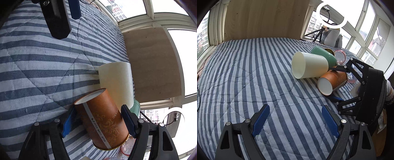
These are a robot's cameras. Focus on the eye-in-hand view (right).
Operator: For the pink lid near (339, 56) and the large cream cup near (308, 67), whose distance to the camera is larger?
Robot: pink lid
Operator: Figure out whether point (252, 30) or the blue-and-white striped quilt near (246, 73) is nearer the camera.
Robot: blue-and-white striped quilt near (246, 73)
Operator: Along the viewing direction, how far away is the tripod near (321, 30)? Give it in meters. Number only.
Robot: 0.511
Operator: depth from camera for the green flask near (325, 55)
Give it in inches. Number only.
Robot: 10.0
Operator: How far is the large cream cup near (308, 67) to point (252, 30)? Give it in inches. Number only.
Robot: 17.4
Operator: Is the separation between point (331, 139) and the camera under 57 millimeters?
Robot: No
